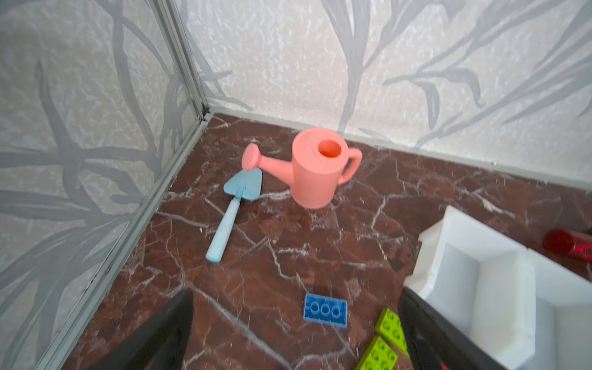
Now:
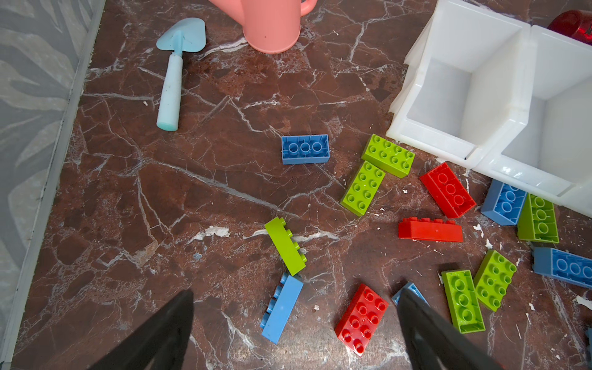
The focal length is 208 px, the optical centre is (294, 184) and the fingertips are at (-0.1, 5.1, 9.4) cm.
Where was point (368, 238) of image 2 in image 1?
out of view
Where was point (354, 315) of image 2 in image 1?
out of view
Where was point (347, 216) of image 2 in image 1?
out of view
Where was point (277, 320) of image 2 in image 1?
out of view
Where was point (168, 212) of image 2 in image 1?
[189, 344]
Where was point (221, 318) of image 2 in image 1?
out of view
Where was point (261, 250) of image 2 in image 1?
out of view
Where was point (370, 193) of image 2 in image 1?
out of view
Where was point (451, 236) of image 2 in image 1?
out of view
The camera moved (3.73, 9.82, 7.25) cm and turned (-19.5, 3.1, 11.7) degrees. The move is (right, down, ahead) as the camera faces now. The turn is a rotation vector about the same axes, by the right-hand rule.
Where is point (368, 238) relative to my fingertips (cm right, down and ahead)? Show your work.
In image 1: out of view, so can't triangulate
Estimated depth ≈ 28.0 cm
Right of the camera ≈ 10.0 cm
Down from the camera ≈ 6.9 cm
Offset = (right, down, depth) - fingertips = (10.0, 6.9, 28.0) - (-0.1, 5.1, 9.4) = (10.1, 1.8, 18.6) cm
Would the fingertips close on that exact spot? no
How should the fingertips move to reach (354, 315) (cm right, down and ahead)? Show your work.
In image 1: out of view, so can't triangulate
Estimated depth ≈ 24.3 cm
Right of the camera ≈ 7.0 cm
Down from the camera ≈ 14.4 cm
Offset = (right, down, depth) - fingertips = (7.0, 14.4, 24.3) - (-0.1, 5.1, 9.4) = (7.1, 9.3, 14.9) cm
Would the fingertips close on that exact spot? no
